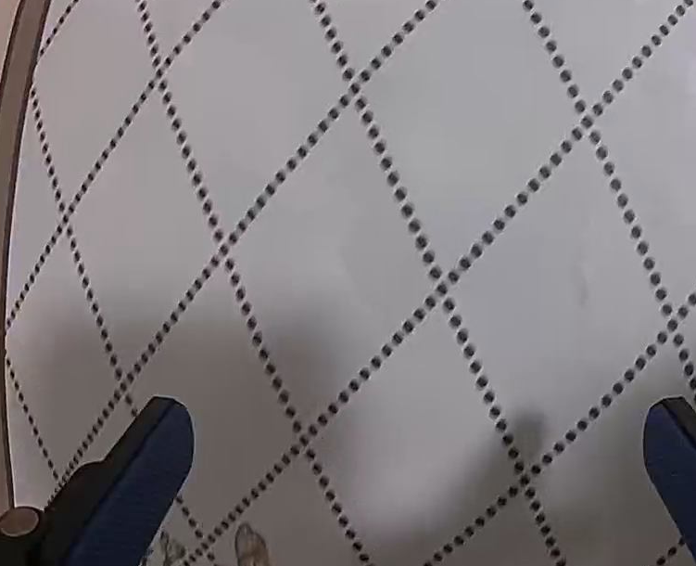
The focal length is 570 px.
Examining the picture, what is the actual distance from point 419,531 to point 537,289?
0.270 ft

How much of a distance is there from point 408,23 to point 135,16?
9.7cm

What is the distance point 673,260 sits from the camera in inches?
5.50

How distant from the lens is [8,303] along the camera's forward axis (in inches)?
7.80

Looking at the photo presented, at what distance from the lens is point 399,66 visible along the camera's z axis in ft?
0.504

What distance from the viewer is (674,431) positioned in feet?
0.304

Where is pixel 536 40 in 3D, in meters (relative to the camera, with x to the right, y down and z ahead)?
(0.052, -0.068, 0.144)

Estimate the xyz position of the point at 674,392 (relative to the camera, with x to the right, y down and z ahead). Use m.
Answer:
(0.092, 0.033, 0.142)

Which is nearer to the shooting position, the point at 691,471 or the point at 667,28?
the point at 691,471

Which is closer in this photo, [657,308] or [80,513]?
[80,513]

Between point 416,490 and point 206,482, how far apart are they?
71mm

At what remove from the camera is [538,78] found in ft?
0.474

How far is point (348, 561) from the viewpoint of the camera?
0.560 feet

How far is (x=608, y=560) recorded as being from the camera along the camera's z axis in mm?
150

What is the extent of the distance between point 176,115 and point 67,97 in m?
0.052

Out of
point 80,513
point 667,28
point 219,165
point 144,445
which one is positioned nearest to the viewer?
point 80,513

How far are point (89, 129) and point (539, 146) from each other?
150 millimetres

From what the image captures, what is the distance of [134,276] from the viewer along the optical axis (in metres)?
0.181

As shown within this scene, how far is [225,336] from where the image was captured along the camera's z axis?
6.84 inches

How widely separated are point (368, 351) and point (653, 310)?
0.082 m

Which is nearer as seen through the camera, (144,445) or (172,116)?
(144,445)

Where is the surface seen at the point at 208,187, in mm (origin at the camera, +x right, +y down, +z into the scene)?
(-43, -29, 171)

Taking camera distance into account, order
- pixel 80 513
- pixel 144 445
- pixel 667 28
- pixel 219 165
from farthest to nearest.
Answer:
pixel 219 165, pixel 667 28, pixel 144 445, pixel 80 513
